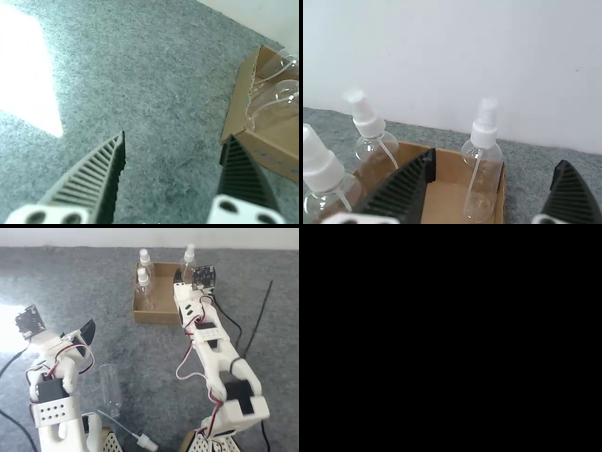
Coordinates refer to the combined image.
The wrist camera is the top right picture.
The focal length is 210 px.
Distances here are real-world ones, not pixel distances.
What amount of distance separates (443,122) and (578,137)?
11.55 inches

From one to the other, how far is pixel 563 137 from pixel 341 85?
495 mm

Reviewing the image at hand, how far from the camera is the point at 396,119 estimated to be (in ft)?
1.64

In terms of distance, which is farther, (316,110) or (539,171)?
(316,110)

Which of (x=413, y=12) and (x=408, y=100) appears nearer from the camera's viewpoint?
(x=413, y=12)

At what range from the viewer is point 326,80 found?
46.5cm

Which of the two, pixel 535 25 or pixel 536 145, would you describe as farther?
pixel 536 145

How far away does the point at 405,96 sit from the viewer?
0.46 meters

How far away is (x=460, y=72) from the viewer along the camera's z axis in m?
0.41

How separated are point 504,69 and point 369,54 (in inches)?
10.38

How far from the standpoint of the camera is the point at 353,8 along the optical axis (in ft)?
1.21

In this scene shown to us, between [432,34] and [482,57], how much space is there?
99mm

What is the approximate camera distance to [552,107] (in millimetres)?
421

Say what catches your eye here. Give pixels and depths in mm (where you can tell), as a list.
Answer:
- corner bottle [483,172]
- white wall [490,46]: 378 mm

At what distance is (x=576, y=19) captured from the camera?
1.095 ft

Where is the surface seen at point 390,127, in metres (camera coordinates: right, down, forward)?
(-0.155, 0.036, 0.493)

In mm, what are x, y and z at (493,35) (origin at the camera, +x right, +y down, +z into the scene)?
(64, -134, 367)

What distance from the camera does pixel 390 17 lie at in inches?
14.56
